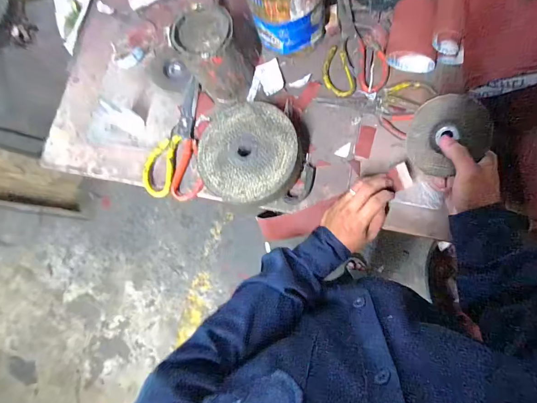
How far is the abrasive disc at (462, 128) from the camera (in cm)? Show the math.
Edges: (406, 135), (492, 135)
Physical size ≈ 10.7 cm
Apparent size = 492 − 406 = 86 px
Focal length ≈ 310 px
Depth = focal length × physical size ÷ apparent size = 310 × 10.7 ÷ 86 = 38.6 cm
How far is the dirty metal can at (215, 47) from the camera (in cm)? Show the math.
Edges: (191, 9), (231, 102)
Physical size ≈ 16.5 cm
Apparent size = √((231 − 191)² + (102 − 9)²) = 101 px
Depth = focal length × physical size ÷ apparent size = 310 × 16.5 ÷ 101 = 50.6 cm
